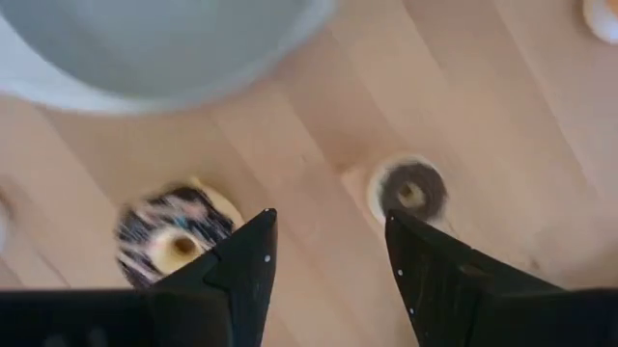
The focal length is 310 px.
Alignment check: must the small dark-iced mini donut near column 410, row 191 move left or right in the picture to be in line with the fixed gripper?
left
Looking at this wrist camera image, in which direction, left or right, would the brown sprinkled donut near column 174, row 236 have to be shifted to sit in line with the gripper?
right
